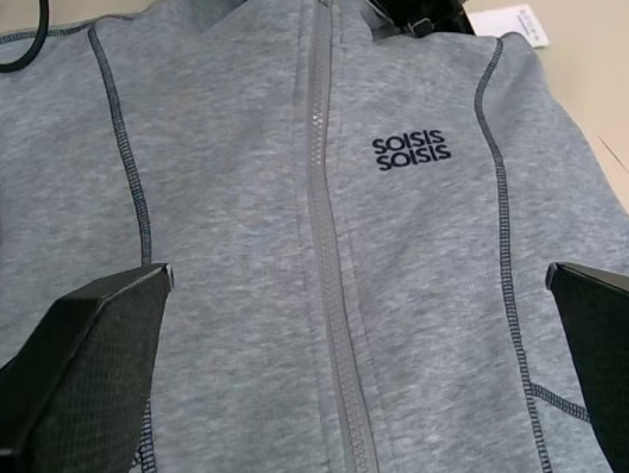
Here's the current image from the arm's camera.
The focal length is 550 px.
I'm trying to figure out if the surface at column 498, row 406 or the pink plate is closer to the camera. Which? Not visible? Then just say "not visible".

not visible

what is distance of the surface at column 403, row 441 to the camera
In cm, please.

22

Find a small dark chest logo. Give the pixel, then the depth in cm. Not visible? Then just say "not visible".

column 411, row 151, 30 cm

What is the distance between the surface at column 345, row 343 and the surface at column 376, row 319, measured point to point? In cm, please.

2

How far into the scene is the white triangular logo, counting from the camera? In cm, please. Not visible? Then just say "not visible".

not visible

